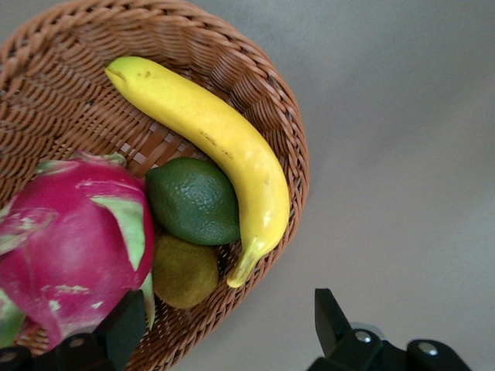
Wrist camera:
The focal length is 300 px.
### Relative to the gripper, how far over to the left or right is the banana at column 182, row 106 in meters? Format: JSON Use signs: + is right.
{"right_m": -0.036}

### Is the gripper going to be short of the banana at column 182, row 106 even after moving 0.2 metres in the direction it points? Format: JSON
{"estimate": false}

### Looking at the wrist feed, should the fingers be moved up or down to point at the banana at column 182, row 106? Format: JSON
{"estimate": "up"}

